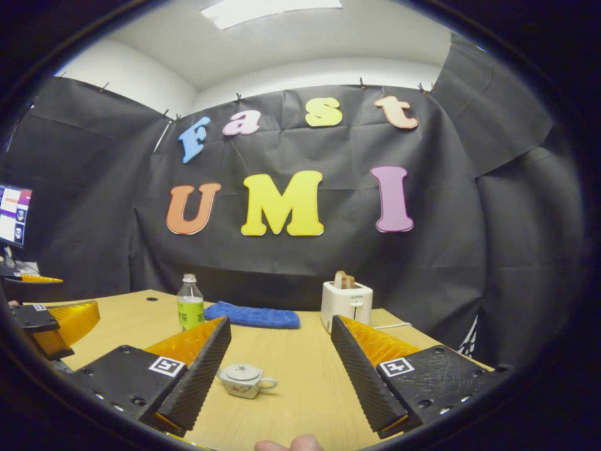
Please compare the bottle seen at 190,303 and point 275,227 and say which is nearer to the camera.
bottle seen at 190,303
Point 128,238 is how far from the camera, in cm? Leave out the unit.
84.0
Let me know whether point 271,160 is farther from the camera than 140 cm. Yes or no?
no
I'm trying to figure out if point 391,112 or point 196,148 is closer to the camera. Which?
point 391,112
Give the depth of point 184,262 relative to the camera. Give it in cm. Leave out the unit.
81.4
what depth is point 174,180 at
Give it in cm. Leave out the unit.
95.6
